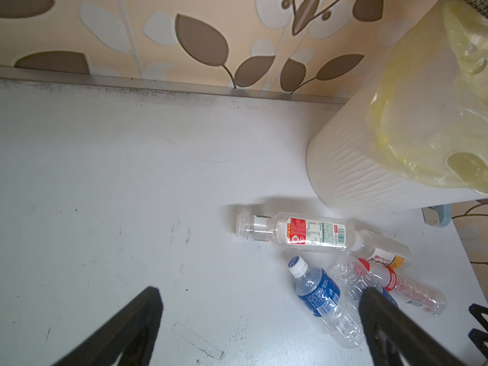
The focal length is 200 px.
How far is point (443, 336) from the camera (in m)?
0.489
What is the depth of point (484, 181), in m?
0.233
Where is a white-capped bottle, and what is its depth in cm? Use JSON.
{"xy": [413, 292], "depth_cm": 42.0}
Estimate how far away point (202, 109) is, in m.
0.419
